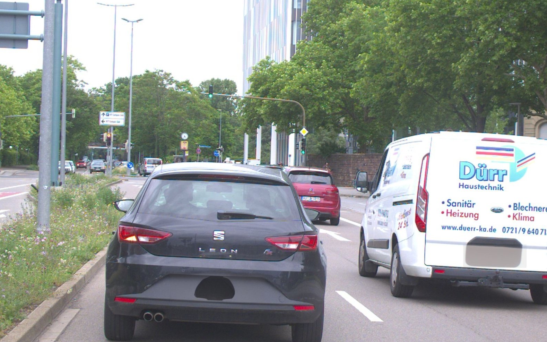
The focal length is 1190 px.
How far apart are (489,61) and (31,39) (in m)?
22.3

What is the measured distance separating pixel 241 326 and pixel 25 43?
38995 mm

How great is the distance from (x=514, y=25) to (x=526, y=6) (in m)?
0.89

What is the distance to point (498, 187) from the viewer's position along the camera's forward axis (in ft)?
42.1

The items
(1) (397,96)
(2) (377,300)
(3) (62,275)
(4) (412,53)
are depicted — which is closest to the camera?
(3) (62,275)

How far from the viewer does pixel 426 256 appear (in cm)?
1297

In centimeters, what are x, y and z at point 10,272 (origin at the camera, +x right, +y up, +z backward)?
(-292, -112, -1323)

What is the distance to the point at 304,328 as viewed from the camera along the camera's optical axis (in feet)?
27.7

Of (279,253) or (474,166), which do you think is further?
(474,166)

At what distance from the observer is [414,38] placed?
50.0 metres

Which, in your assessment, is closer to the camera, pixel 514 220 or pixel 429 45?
pixel 514 220

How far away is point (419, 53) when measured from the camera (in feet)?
177

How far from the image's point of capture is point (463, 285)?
44.5ft

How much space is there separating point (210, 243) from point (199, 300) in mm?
400

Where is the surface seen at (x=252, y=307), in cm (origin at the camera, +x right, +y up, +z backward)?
(-14, -95, -834)

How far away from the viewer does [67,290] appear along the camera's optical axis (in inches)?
484

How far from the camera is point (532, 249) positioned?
12766mm

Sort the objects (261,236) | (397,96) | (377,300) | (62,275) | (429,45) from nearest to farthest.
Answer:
(261,236) < (62,275) < (377,300) < (429,45) < (397,96)

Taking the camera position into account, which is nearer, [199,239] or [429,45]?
[199,239]

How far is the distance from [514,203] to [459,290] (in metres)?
1.12

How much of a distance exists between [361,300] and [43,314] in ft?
15.1

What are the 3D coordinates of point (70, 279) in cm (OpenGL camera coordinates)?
(-214, -114, -1257)

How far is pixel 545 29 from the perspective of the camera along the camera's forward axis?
163 feet
